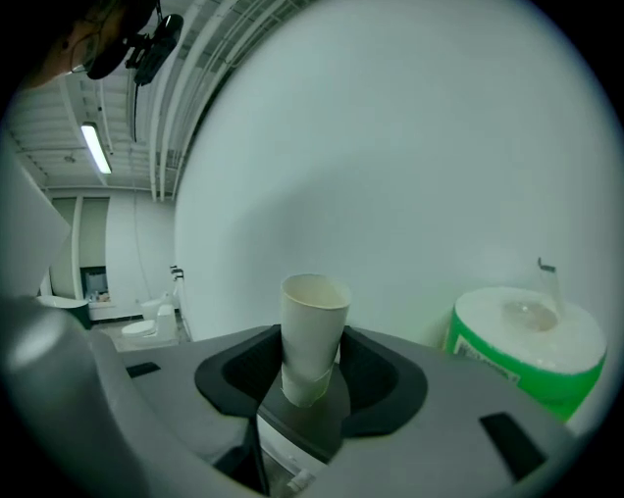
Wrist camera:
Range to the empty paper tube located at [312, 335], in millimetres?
81

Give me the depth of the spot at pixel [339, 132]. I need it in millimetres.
134

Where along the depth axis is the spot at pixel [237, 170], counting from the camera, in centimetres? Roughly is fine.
29

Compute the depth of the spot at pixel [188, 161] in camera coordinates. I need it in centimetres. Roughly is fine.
106

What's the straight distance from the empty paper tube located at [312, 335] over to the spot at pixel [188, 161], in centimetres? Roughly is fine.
179

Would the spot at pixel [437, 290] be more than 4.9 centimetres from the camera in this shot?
Yes

